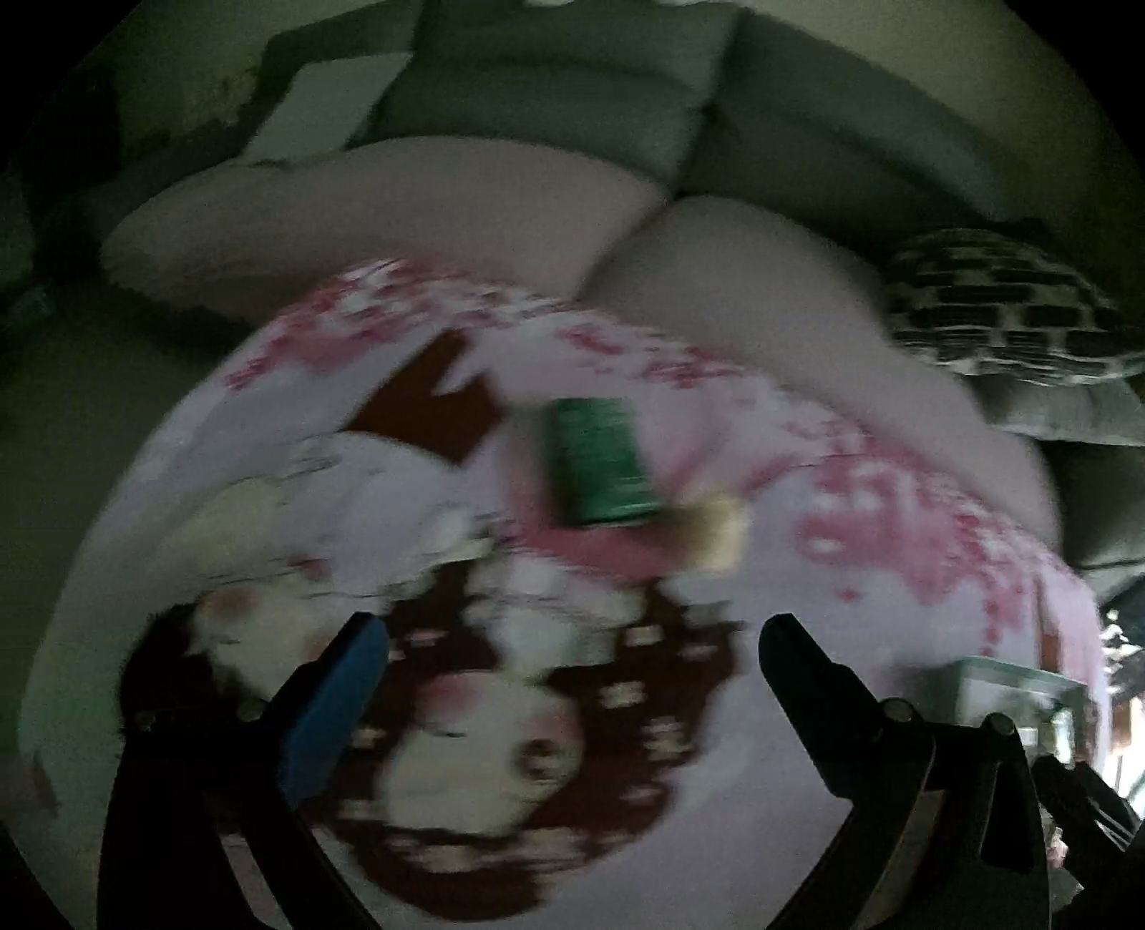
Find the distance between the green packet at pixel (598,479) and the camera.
Roughly 215 mm from the viewpoint.
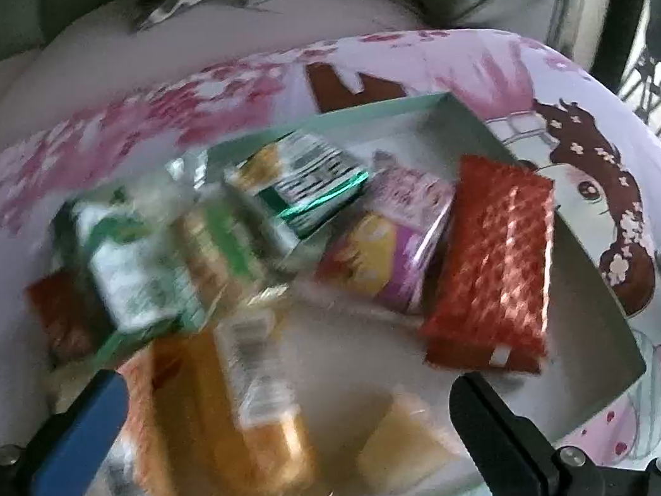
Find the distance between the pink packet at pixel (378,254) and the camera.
Roughly 172 mm from the viewpoint.
